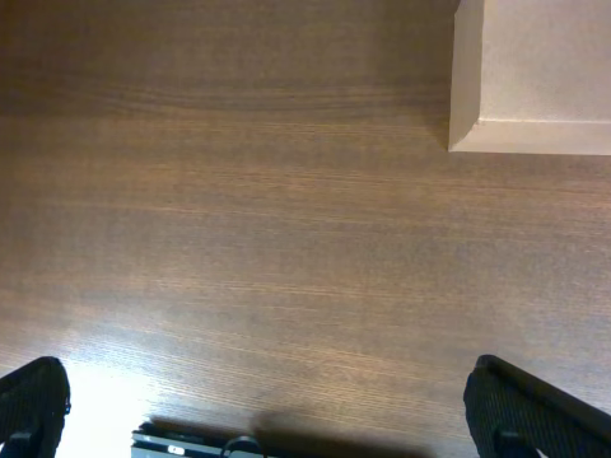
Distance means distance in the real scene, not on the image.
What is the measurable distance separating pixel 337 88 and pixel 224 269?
21.2 cm

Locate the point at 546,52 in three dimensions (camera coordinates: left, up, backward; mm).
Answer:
(-164, 120, -292)

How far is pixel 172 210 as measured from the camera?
0.422 meters

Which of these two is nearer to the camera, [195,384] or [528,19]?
[528,19]

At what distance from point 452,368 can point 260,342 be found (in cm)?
17.8

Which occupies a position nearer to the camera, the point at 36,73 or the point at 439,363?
the point at 439,363

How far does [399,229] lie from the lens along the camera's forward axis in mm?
394

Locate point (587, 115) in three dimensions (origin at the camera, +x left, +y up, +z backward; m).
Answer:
(-0.186, 0.075, -0.285)

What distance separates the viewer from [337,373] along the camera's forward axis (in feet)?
1.282

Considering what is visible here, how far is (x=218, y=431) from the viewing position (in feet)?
1.311

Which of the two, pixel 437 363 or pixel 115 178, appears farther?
pixel 115 178

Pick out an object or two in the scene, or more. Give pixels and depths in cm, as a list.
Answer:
- container [579, 64]: 28.8 cm
- table [250, 229]: 41.1 cm

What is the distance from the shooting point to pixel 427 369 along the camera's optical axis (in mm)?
382

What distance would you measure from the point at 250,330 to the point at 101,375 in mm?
170

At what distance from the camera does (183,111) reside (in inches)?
16.89

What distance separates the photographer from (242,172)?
41.6 cm

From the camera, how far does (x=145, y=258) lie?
42.1 centimetres
